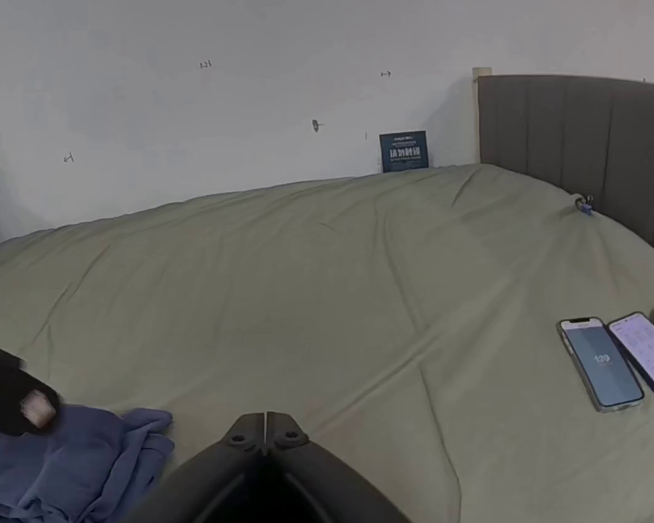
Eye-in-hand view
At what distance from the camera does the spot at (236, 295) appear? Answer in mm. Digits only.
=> 528
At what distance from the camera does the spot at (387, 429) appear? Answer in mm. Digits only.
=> 304
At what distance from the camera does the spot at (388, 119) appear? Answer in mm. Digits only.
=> 1192
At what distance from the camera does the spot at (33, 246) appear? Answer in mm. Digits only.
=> 924
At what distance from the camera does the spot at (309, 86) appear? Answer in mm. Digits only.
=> 1119
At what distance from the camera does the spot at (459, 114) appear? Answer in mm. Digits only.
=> 1197
